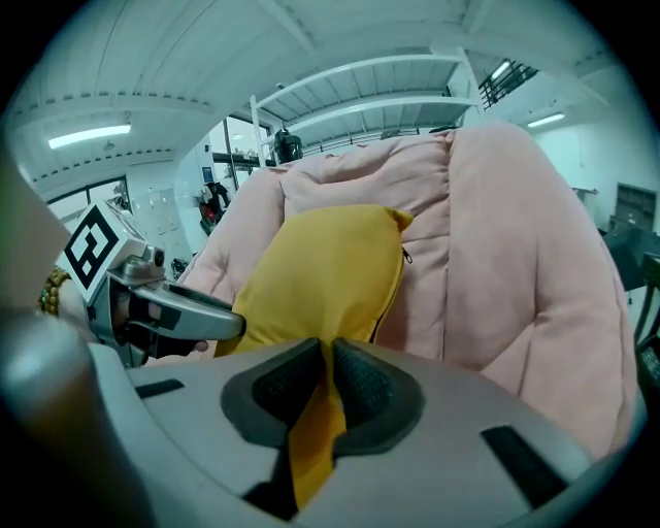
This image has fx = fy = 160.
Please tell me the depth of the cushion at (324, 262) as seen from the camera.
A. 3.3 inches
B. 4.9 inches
B.
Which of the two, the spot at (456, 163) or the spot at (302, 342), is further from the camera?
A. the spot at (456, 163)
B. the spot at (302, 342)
A.
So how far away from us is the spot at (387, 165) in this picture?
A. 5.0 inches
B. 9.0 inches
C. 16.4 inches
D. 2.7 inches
B.
